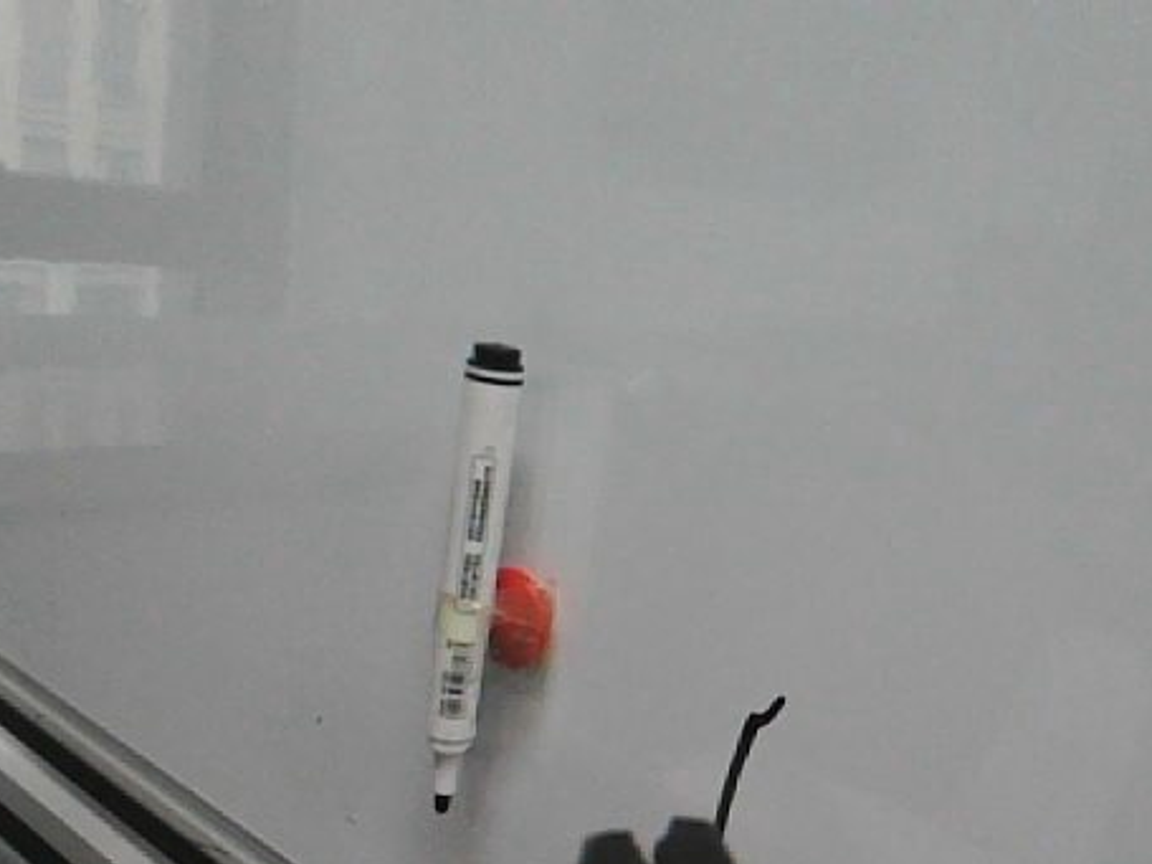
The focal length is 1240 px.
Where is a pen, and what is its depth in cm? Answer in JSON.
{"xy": [492, 378], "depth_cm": 31.8}
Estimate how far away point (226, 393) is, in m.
0.437
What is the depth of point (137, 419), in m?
0.479
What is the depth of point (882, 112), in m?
0.267
